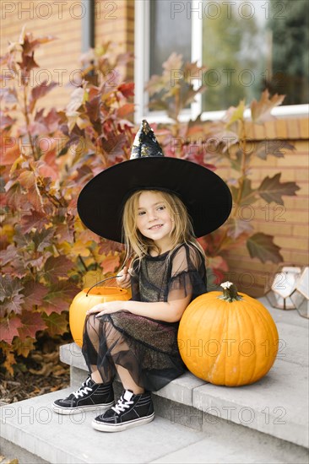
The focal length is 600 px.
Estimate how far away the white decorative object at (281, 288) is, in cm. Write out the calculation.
Opposite edges: (286, 266), (279, 309)
True span ~ 28.5 cm
Span in pixels = sqrt((286 - 279)**2 + (309 - 266)**2) = 44 px
Depth = focal length * true span / span in pixels = 600 * 28.5 / 44 = 388.6 cm
